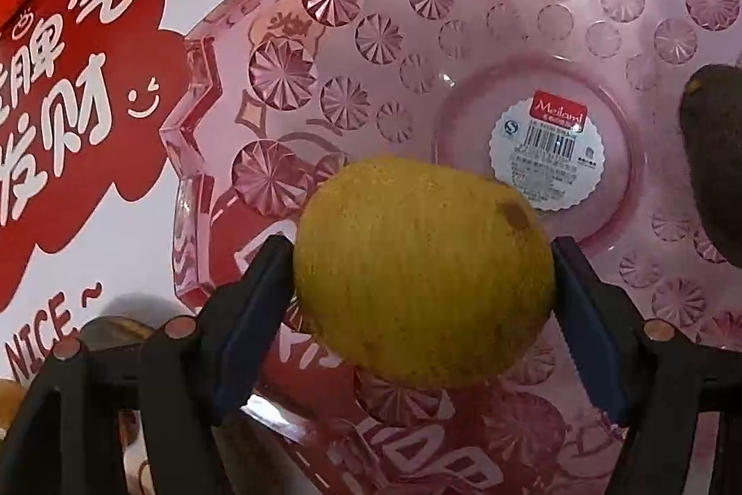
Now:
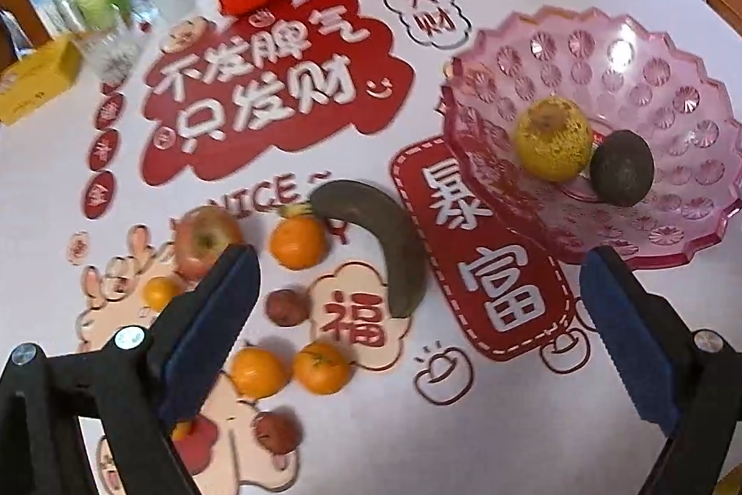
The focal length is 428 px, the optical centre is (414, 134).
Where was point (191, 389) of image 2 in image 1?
on the gripper
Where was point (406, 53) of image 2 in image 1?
[181, 17]
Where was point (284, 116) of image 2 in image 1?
[39, 189]
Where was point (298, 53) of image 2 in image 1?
[51, 68]
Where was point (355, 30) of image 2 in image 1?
[118, 0]
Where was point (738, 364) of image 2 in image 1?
on the gripper
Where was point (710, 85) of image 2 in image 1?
out of view
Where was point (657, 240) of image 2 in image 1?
hidden
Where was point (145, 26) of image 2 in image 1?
out of view
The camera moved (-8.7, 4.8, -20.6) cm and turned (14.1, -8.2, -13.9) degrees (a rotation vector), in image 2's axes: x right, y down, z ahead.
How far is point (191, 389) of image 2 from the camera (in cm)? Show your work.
Same point in image 1: it moves with the camera, so can't triangulate
Estimated depth ≈ 6.9 cm
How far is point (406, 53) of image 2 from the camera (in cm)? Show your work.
Same point in image 1: (181, 17)
Lens distortion: too large to triangulate
Estimated depth ≈ 47.0 cm
